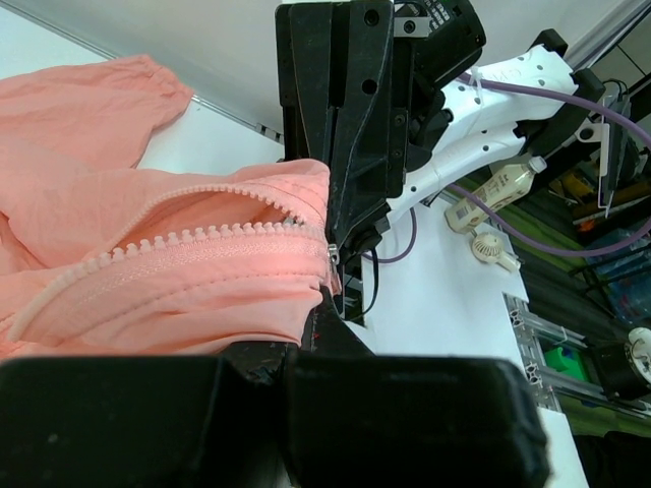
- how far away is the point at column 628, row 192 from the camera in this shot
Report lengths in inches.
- 144.3 inches or so.
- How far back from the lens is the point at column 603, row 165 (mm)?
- The camera is 615 millimetres from the point at column 603, row 165.
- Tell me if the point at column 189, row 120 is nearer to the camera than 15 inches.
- no
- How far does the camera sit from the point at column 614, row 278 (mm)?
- The point at column 614, row 278 sits about 3328 millimetres away.
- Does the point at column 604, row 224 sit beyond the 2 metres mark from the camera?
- yes
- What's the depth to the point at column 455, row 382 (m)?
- Around 0.033 metres.
